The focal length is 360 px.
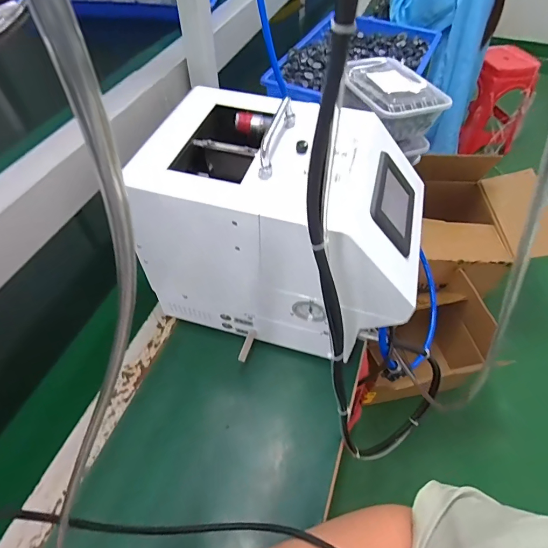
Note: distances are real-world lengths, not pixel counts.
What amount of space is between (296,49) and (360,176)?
79.0 cm

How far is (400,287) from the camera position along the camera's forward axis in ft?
1.243

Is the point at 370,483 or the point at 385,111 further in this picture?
the point at 370,483

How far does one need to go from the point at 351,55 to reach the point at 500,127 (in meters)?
1.178

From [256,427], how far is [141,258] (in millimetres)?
277

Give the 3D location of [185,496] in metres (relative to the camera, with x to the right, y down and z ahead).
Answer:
(-0.108, 0.271, 0.446)

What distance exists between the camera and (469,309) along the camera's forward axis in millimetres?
1127

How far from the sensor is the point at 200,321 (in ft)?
1.854

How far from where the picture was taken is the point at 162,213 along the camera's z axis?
38.7 centimetres

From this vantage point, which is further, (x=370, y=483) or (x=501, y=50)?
(x=501, y=50)

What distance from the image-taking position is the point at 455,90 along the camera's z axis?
4.283 ft

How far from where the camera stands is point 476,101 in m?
1.749

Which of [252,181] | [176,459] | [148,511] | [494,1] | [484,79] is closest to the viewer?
[252,181]

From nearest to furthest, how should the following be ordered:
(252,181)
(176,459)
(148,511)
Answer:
(252,181)
(148,511)
(176,459)

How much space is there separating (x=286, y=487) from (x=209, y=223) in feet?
1.106

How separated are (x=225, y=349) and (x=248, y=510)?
8.39 inches

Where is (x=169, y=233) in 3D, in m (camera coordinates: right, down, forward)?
(-0.120, -0.046, 0.419)

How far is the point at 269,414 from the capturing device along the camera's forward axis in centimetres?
51.2

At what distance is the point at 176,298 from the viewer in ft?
1.746

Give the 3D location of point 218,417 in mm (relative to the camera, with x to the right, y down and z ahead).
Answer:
(-78, 203, 513)

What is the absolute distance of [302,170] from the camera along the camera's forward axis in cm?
38.5

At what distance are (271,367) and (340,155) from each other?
1.040 feet

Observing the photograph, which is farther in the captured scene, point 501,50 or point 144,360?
point 501,50
